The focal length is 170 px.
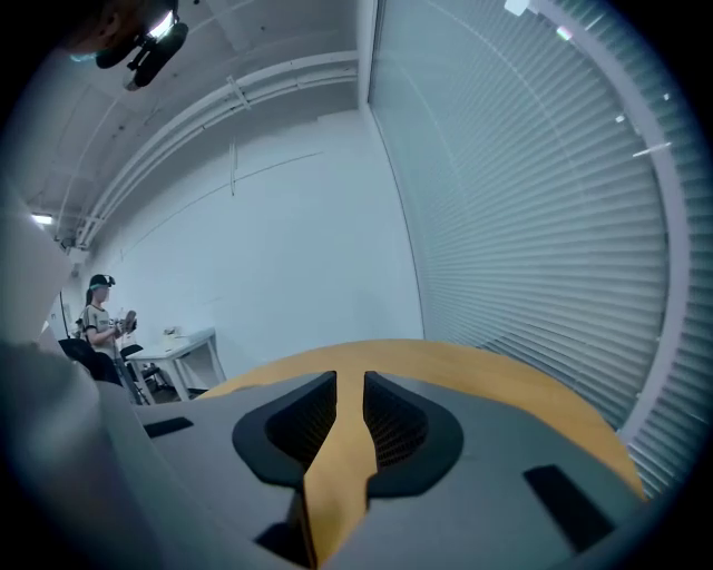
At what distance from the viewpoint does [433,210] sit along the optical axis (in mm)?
718

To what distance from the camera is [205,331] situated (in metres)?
1.243

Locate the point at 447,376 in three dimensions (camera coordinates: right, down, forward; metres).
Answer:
(0.224, 0.214, 0.342)

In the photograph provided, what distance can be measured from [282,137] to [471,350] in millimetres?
2140

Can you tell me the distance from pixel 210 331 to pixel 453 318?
1952 millimetres

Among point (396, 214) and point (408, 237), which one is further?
point (396, 214)

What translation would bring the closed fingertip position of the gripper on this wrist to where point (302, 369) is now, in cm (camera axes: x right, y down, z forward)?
(-17.0, 22.8, 42.5)

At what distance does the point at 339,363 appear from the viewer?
1.745ft

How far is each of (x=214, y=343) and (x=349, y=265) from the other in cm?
151.9

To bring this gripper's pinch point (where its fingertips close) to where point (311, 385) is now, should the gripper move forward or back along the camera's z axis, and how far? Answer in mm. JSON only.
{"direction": "back", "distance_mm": 24}

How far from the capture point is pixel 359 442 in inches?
9.03

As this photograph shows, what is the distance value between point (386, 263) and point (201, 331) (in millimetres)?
1782

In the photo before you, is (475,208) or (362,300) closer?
(475,208)

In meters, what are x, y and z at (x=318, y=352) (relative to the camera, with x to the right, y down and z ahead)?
(-0.146, 0.265, 0.651)

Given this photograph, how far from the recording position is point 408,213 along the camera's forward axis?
0.993 metres

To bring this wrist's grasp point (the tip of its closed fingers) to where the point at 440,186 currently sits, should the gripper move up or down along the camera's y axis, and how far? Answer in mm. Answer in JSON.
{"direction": "up", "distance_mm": 489}

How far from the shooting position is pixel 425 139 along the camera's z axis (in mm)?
584

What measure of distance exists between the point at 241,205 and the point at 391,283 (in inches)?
59.60

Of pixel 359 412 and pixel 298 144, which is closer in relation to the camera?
pixel 359 412

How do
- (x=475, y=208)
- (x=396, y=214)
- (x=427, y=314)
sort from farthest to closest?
(x=396, y=214), (x=427, y=314), (x=475, y=208)

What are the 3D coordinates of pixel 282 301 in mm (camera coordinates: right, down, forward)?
(-591, 112, 1321)

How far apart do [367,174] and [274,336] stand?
161.3 cm

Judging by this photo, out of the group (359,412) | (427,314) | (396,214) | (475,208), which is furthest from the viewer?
(396,214)

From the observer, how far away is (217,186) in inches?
49.47

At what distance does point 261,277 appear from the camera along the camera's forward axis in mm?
1309

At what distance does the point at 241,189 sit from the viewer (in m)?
1.266

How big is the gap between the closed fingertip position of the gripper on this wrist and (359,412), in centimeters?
29.1
